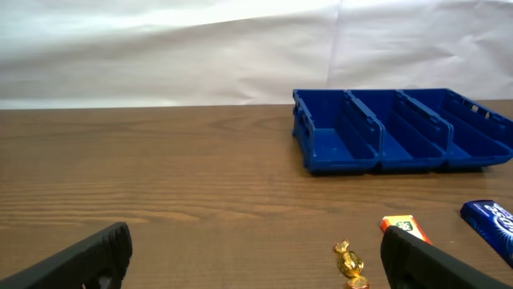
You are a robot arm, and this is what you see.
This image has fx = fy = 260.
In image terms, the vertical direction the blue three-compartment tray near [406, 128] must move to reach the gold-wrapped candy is down.
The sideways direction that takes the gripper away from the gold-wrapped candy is left.
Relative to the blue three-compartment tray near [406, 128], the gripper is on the left.
